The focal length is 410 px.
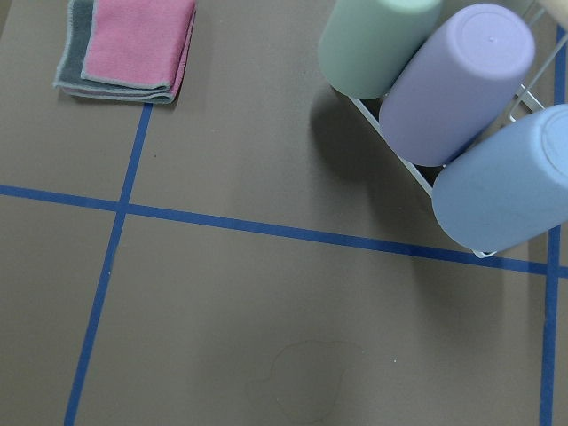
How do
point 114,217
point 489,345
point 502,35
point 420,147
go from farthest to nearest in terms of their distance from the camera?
point 114,217
point 489,345
point 420,147
point 502,35

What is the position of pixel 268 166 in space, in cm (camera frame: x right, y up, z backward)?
(-1.5, 4.4, -40.1)

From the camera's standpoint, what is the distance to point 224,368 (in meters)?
0.367

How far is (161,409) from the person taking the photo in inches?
14.36

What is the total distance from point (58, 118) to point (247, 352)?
313 mm

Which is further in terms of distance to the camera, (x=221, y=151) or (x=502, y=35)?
(x=221, y=151)

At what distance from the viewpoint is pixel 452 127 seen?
27.5 cm

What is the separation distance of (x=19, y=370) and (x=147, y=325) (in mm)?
130

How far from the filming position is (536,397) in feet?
1.111

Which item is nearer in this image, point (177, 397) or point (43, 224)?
point (177, 397)

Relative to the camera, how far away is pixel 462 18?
0.791 ft

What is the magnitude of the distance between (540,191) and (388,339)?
0.620 feet

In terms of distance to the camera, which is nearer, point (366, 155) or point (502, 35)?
point (502, 35)

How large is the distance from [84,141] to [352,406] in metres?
0.366

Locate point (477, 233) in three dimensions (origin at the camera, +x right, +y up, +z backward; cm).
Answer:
(13.4, -1.6, -28.4)

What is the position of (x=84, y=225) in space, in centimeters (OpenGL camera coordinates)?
(-19.8, -1.4, -40.6)

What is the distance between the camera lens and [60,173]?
16.54 inches

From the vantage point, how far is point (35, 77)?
1.463 feet

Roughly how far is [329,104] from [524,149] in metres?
0.215

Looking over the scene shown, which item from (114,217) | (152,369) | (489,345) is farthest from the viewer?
(114,217)

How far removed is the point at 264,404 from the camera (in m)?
0.358

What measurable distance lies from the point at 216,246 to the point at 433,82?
0.774 feet

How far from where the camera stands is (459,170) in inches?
11.18
